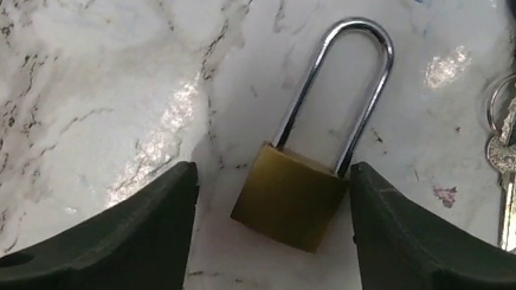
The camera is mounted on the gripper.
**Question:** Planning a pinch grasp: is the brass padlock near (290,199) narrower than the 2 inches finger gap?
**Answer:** yes

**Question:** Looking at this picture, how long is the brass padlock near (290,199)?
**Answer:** 3.0 inches

